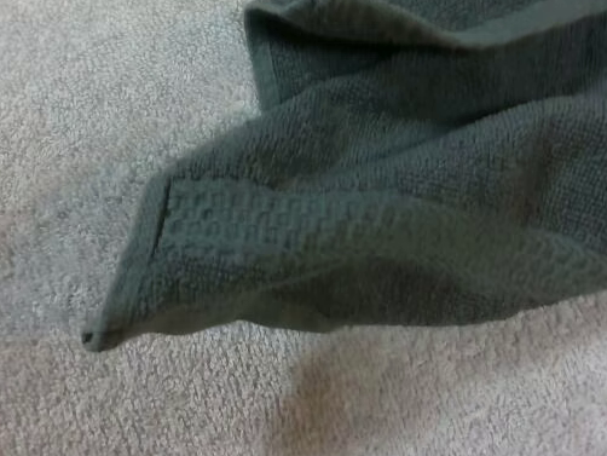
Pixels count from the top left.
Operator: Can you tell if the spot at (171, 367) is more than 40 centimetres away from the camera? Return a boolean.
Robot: false
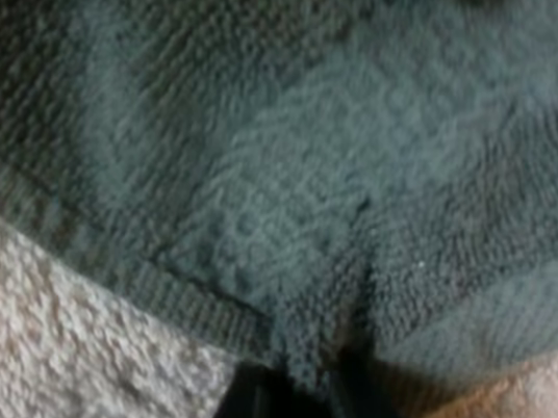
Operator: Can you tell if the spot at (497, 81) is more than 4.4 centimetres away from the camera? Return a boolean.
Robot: true
